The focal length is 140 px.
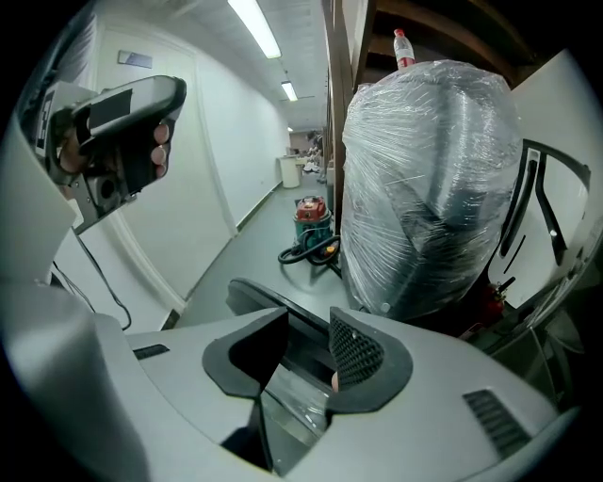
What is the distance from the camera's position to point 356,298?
647 millimetres

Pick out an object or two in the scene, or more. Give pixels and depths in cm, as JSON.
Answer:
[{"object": "big plastic-wrapped bulk", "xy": [425, 179], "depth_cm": 25.5}]

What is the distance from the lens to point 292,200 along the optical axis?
100.30 inches

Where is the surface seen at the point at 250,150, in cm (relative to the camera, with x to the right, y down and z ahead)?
(-89.8, -141.1, 192.3)

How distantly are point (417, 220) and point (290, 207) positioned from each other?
6.726 feet

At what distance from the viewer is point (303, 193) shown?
283.2 centimetres

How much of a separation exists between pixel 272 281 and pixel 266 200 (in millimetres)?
1954

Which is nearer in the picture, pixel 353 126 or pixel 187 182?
pixel 353 126

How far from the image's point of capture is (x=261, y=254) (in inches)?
51.39

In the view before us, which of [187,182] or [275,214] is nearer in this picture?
[187,182]

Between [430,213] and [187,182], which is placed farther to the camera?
[187,182]

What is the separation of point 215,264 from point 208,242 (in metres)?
0.22

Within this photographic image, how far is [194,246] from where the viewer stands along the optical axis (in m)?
1.02

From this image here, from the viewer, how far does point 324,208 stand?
112.5cm

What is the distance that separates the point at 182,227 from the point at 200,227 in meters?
0.19

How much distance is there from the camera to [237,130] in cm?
154.5

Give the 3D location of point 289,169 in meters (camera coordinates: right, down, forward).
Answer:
(-0.421, -1.666, 3.154)

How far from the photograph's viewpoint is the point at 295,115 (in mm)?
3464
